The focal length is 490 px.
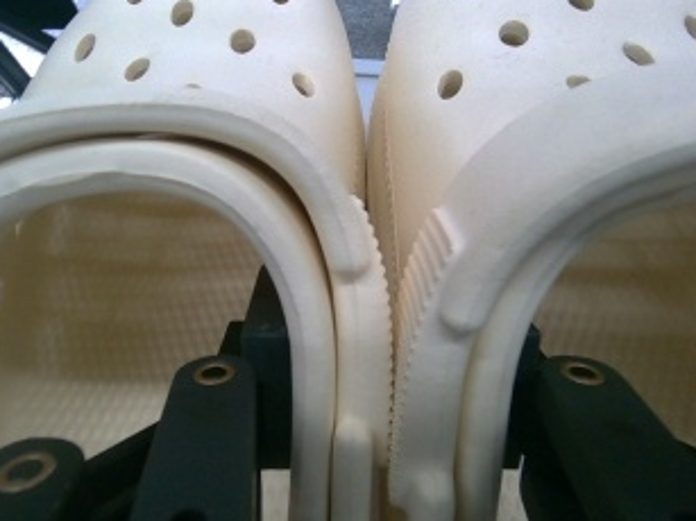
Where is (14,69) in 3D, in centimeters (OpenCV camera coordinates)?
(-84.7, -48.7, 120.3)

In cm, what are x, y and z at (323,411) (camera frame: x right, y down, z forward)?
(-0.4, 2.2, 7.2)

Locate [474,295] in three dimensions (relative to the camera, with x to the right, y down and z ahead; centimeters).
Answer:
(1.6, 0.4, 6.2)

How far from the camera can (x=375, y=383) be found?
0.235 feet

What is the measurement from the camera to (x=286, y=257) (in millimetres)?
70

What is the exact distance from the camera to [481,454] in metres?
0.070

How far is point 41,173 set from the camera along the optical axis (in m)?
0.066

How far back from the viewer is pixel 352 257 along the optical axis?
7.0cm

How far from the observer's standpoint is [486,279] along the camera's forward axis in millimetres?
61

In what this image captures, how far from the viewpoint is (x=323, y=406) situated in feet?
0.235

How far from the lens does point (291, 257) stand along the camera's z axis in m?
0.070

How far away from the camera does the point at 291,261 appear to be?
0.229ft
